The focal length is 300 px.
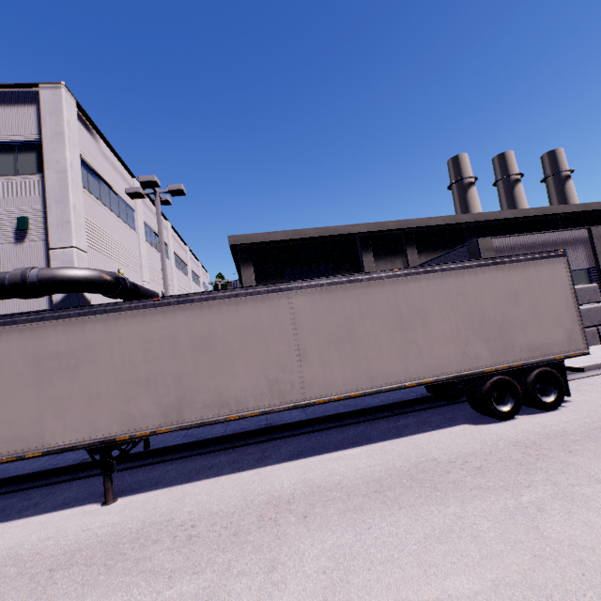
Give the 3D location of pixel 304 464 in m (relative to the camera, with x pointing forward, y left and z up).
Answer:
(6.60, -0.09, -3.60)

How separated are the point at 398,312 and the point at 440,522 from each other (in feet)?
13.7

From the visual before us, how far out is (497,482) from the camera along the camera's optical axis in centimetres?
492

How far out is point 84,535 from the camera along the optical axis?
201 inches

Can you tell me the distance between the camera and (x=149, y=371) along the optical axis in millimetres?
6312

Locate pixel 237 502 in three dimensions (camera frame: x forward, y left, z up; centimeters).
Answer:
(544, 115, -366)

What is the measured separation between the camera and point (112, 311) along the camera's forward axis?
20.8ft

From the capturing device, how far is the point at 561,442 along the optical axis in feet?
19.4

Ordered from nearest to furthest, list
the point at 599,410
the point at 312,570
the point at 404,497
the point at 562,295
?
1. the point at 312,570
2. the point at 404,497
3. the point at 599,410
4. the point at 562,295

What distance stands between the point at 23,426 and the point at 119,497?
7.77 feet

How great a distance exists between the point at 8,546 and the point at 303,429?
6.21m

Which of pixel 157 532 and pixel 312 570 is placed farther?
pixel 157 532

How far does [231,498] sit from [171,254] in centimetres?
2690

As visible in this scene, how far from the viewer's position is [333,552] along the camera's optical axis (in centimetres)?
391

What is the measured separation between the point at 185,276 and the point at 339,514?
3358 centimetres

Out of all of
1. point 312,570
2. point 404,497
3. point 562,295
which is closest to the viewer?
point 312,570

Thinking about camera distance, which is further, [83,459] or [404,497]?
[83,459]

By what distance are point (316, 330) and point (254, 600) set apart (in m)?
4.54

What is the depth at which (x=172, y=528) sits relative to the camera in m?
4.96

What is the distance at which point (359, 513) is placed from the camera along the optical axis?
4.64 metres

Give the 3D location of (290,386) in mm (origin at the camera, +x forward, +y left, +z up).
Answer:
(6688, 219, -1912)

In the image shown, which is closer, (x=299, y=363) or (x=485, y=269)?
(x=299, y=363)

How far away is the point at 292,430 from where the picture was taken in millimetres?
8750
